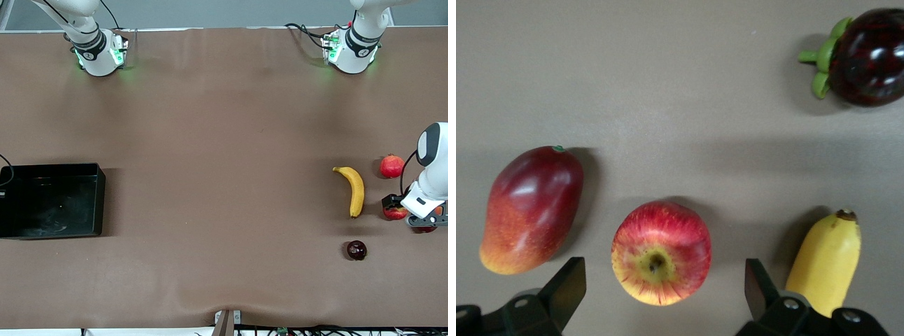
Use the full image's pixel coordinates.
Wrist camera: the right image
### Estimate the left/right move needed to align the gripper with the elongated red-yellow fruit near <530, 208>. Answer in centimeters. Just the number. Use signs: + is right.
-10.1

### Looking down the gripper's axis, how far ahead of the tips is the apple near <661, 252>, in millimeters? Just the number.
18

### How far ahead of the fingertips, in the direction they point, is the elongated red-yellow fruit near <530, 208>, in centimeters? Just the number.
3.7

